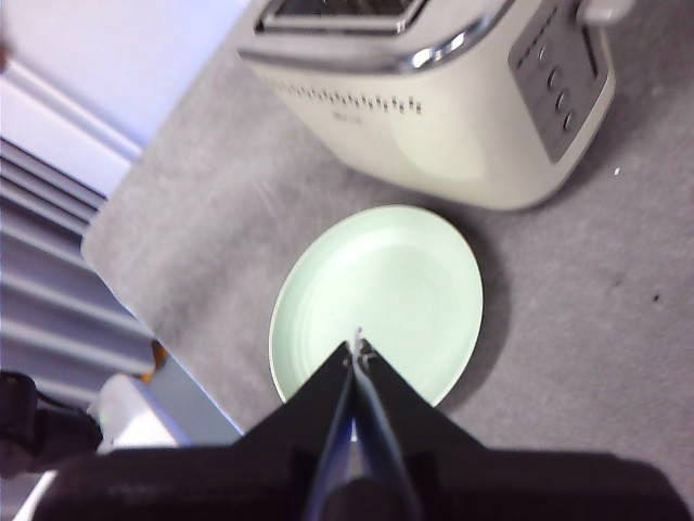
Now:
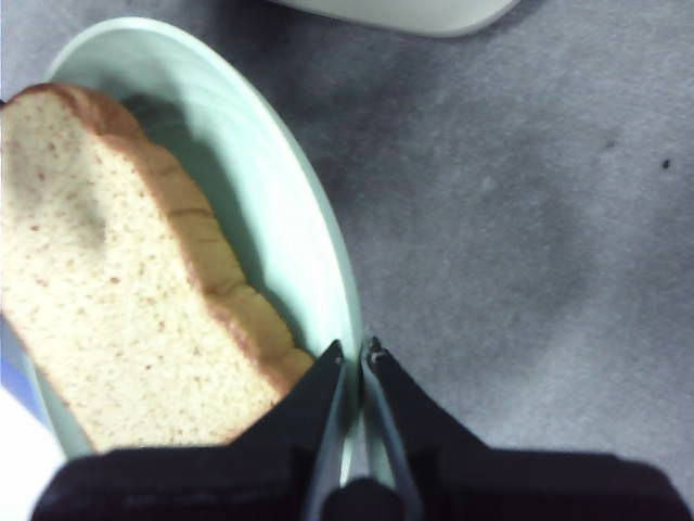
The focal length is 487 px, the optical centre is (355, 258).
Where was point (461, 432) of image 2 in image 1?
on the gripper
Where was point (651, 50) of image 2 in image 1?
[646, 225]
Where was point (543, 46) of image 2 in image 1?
[574, 219]
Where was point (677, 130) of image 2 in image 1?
[663, 276]
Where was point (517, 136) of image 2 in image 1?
[554, 274]
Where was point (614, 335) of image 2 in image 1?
[620, 414]
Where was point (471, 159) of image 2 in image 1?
[522, 287]
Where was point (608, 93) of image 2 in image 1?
[617, 251]
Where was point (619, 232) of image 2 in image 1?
[624, 341]
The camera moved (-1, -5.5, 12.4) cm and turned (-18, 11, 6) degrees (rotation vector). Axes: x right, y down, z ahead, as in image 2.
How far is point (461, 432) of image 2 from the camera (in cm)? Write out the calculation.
Match in image 1: it moves with the camera, so can't triangulate
Estimated depth: about 8.5 cm
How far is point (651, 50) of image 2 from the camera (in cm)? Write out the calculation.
Match in image 1: (646, 225)
Lens distortion: small
With the camera's turn undone = (646, 225) rotated by (18, -11, -6) degrees = (535, 47)
Disparity in x = 535 - 651 = -116 px
Pixels from centre = 535 - 355 = 180 px
Depth = (focal length * move right - pixels from centre * move ahead) / disparity = (487 * (-1) - 180 * 12.4) / (-116) = (-487 - 2232) / (-116) = -2719 / (-116) = 23.4 cm
